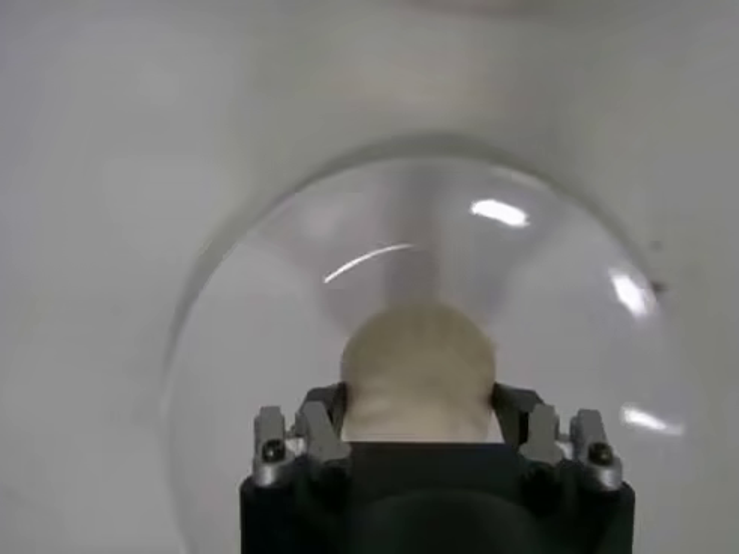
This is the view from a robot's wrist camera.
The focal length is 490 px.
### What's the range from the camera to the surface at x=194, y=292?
30.8 cm

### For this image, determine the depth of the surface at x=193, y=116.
31.0 cm

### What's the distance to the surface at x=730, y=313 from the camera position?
33.0 cm

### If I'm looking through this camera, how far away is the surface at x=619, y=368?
31.0 cm

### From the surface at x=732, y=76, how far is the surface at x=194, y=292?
39.6 cm

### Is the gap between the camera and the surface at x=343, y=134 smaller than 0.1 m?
No

